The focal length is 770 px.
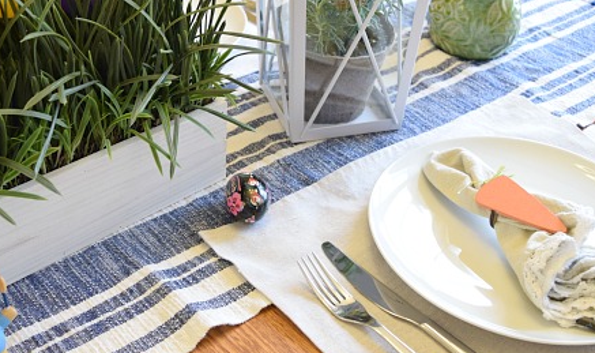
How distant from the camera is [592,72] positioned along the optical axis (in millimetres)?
1120

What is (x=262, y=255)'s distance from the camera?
0.76m

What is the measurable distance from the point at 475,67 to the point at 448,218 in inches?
15.3

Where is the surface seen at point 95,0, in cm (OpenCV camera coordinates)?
(-19, -16, 71)

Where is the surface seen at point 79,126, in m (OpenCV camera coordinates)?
(-0.20, -0.05, 0.69)

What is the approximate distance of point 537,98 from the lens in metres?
1.06

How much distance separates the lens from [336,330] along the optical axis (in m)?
0.69

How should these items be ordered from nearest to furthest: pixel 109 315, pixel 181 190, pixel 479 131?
pixel 109 315, pixel 181 190, pixel 479 131

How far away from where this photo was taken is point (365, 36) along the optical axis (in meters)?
0.86

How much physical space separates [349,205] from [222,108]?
19 centimetres

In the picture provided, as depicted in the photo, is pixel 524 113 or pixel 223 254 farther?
pixel 524 113

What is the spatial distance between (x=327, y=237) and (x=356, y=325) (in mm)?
119

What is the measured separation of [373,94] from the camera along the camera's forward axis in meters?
0.98

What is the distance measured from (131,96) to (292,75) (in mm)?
232

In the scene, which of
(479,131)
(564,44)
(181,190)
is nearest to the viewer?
(181,190)

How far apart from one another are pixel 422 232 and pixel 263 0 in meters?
0.35

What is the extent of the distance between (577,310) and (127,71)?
46 cm

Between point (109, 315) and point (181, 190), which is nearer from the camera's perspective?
point (109, 315)

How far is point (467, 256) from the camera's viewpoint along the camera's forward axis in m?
0.76

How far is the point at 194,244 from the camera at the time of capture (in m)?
0.77

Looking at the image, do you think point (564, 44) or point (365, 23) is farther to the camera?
point (564, 44)

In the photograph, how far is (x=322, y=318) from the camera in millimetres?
699

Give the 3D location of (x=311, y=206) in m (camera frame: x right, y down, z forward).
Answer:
(0.01, 0.03, 0.83)
